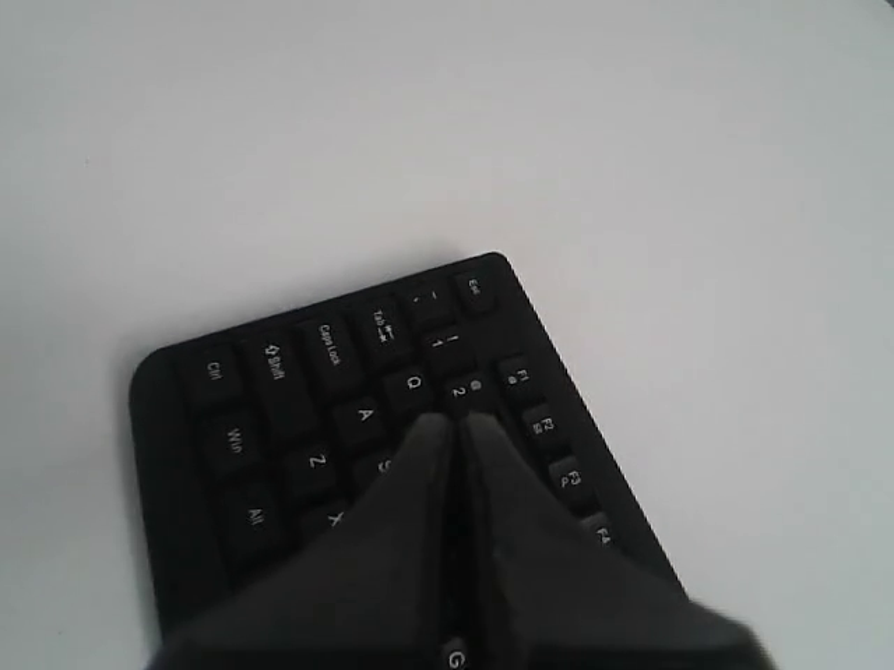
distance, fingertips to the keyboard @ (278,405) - 11 cm
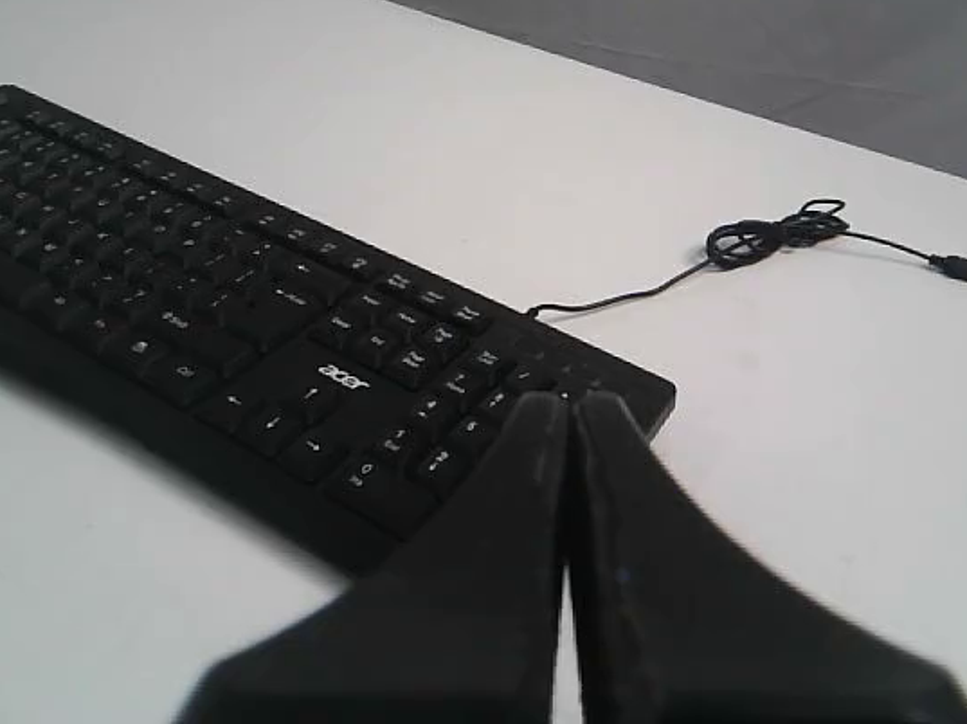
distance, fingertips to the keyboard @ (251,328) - 28 cm
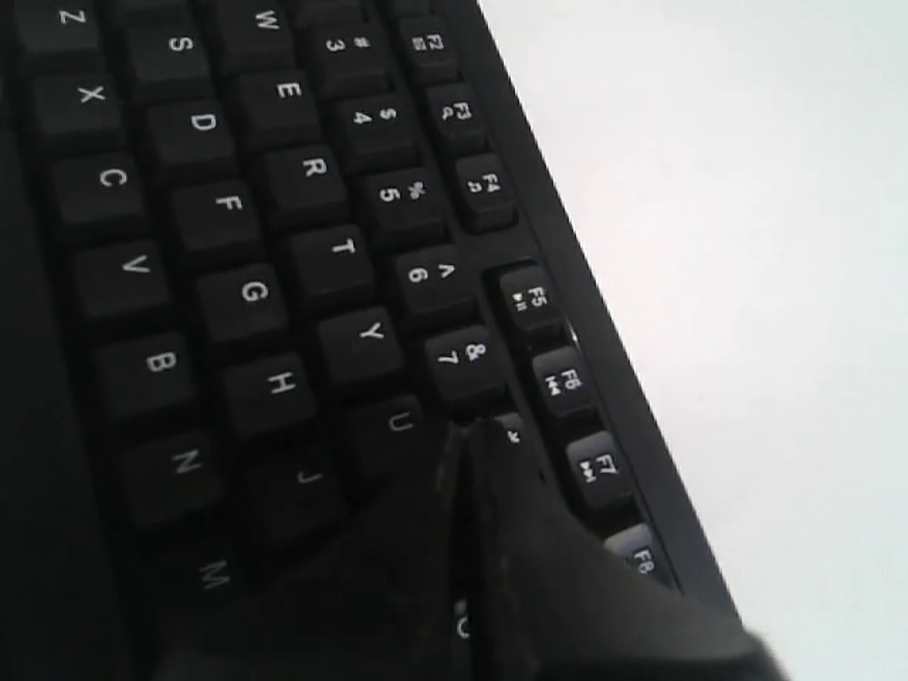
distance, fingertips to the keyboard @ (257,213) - 7 cm
